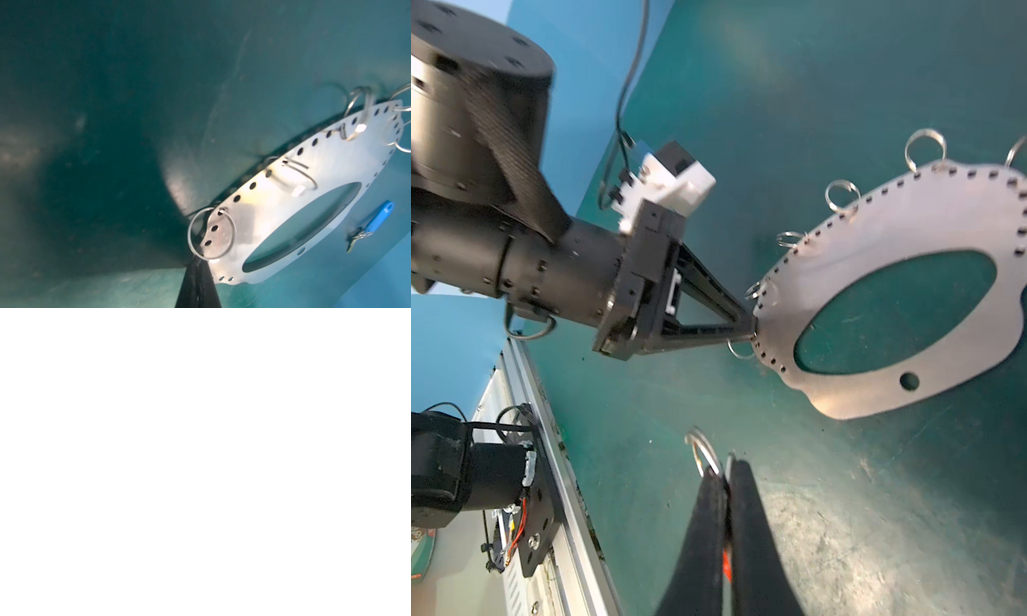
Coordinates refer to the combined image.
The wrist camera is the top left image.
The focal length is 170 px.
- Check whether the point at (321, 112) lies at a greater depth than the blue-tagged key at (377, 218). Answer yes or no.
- No.
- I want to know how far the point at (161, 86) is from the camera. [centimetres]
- About 5 cm.
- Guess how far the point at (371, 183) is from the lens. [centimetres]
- About 16 cm.
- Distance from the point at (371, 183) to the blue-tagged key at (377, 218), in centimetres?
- About 9 cm.
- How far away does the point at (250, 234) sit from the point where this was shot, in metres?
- About 0.10 m.
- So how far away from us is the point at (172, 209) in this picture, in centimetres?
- About 7 cm.
